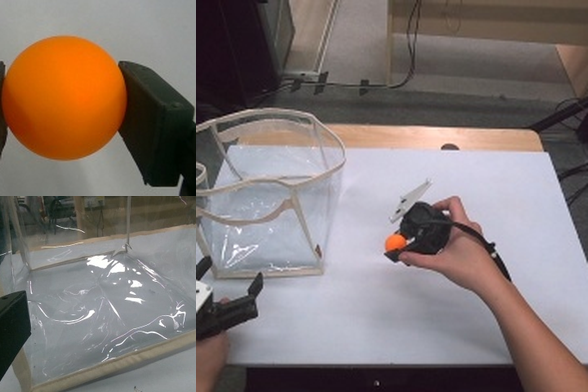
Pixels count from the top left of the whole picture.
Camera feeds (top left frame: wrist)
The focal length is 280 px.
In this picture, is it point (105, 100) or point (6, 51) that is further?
point (6, 51)

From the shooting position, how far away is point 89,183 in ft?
0.57

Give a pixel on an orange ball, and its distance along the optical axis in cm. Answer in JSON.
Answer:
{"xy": [64, 96], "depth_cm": 8.6}

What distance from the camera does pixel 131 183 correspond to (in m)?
0.18

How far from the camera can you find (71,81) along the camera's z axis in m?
0.09

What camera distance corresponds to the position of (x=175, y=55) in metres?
0.20

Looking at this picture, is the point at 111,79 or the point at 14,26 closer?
the point at 111,79

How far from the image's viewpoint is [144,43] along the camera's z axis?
0.20 m

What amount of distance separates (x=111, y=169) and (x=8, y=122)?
10.0 centimetres

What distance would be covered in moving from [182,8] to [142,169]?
0.15 metres

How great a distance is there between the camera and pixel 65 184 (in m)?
0.17

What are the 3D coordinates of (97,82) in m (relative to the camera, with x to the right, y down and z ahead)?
(0.000, -0.005, 0.091)

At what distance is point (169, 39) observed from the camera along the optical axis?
0.20 m

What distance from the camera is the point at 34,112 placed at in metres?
0.09

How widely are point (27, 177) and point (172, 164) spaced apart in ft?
0.36

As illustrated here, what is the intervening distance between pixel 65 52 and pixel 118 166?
108 mm

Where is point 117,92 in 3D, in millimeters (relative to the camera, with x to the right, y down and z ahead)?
(6, -2, 96)

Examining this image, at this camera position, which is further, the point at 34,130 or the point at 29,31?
the point at 29,31
